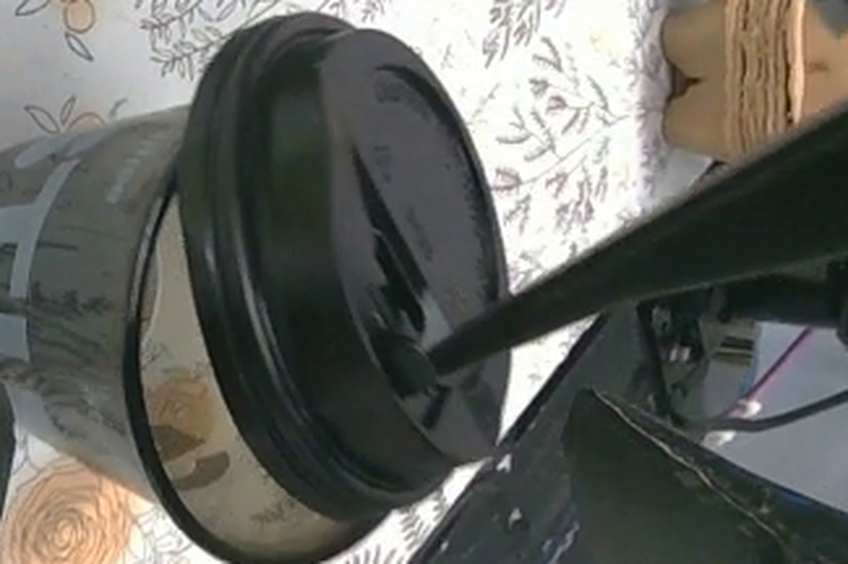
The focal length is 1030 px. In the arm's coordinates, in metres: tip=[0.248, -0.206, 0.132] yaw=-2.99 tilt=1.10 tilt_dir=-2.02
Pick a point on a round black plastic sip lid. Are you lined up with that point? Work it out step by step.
Round black plastic sip lid: at (345, 241)
Going straight down, the gripper lands at: (288, 412)
Offset right in the image ≈ 0.006 m
Offset up in the image ≈ 0.024 m
Image right, in the arm's axes = (cos(yaw), sin(yaw)) = (cos(-2.99), sin(-2.99)) = (-0.989, -0.151)
Image up, in the arm's axes = (-sin(yaw), cos(yaw)) = (0.151, -0.989)
Move = offset right × image right + offset up × image up = 0.006 × (-0.989, -0.151) + 0.024 × (0.151, -0.989) = (-0.002, -0.025) m
Target = tip + move = (0.248, -0.206) + (-0.002, -0.025) = (0.246, -0.231) m
Distance to move = √((-0.002)² + (-0.025)²) = 0.025 m
Lined up (within 0.02 m)? 0.025 ≥ 0.02, so no
